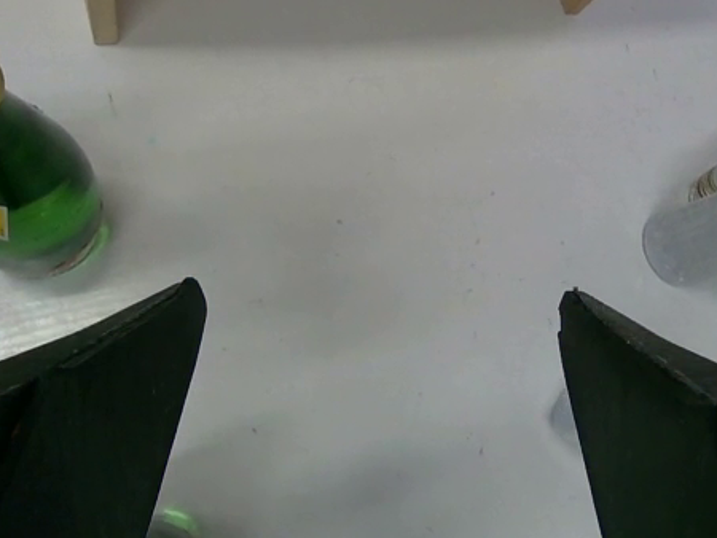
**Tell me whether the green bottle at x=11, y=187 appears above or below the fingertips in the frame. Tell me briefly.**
In the frame, the green bottle at x=11, y=187 is above the fingertips.

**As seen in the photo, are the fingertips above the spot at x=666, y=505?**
Yes.

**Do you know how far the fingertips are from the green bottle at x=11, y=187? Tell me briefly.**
180 millimetres.

